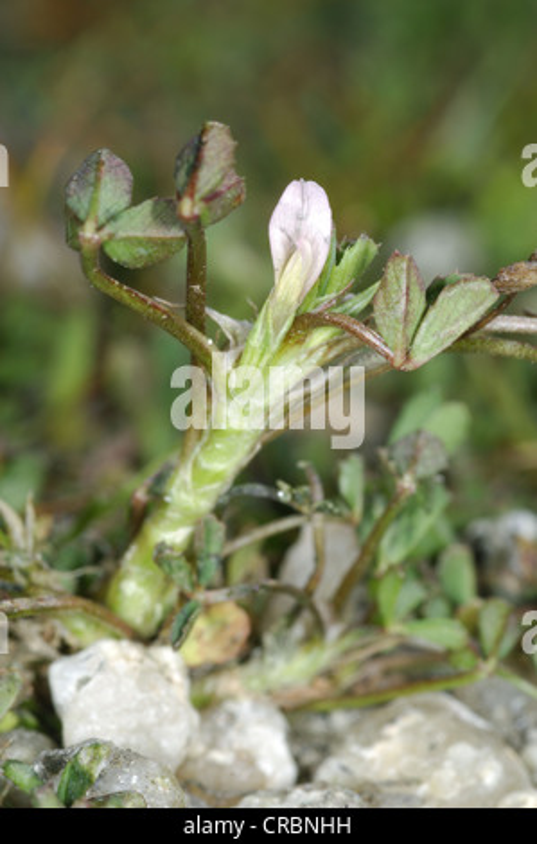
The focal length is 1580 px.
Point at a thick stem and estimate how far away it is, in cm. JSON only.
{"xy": [176, 527], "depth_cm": 7.4}
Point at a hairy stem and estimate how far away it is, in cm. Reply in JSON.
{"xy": [146, 307], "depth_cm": 6.7}
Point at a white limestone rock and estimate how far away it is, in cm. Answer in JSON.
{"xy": [428, 755], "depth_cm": 7.7}
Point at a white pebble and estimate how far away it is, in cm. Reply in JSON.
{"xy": [126, 699], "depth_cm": 7.2}
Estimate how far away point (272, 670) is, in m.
0.079
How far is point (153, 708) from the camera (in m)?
0.072
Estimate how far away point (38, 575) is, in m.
0.075
